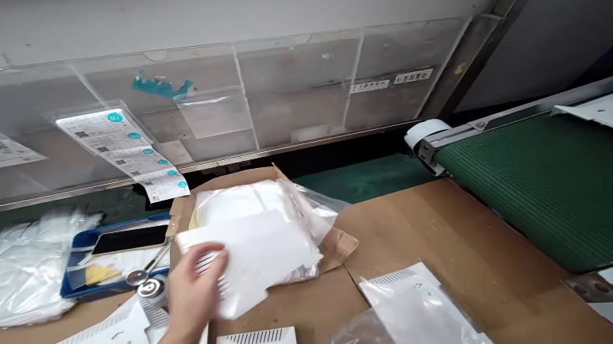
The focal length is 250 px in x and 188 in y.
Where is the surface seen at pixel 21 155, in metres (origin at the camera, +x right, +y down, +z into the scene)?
(-0.485, -0.037, 0.403)

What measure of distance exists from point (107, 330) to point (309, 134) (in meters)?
0.625

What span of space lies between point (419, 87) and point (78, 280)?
0.954 meters

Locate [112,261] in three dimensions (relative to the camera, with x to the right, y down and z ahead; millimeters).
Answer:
(-443, 271, 553)

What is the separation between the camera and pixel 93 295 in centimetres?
50.5

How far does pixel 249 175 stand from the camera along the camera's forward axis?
673 mm

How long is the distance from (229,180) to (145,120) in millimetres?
286

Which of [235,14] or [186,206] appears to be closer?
[235,14]

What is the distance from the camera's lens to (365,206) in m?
0.710

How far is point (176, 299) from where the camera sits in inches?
10.80

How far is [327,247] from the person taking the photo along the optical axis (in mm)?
560

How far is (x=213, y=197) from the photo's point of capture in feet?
2.119

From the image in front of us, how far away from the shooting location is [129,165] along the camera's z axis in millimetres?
500

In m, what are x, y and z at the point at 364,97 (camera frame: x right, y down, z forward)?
(0.125, -0.218, 0.562)

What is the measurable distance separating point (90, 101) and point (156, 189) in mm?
289

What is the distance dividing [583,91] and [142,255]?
103.1cm

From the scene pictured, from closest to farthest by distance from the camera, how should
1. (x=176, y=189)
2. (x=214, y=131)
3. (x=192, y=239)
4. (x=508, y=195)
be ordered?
(x=192, y=239) < (x=508, y=195) < (x=214, y=131) < (x=176, y=189)

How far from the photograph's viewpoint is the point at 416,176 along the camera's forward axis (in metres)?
0.755

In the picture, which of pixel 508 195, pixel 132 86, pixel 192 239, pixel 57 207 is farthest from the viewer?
pixel 57 207

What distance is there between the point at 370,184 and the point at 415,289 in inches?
14.09

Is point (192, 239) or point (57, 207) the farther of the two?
point (57, 207)

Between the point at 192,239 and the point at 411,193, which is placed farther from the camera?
the point at 411,193

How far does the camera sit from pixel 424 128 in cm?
54.7
